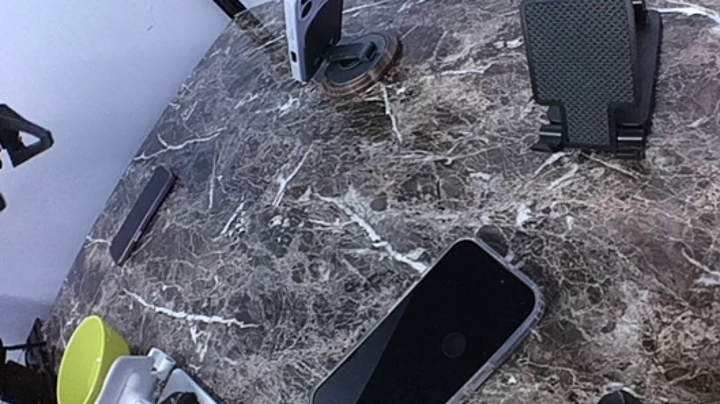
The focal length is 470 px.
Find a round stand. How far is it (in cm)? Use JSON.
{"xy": [347, 75], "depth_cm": 45.3}
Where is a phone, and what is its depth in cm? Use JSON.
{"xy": [471, 309], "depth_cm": 25.1}
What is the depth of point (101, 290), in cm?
54.3
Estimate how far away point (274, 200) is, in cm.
42.4
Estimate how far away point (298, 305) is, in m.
0.337
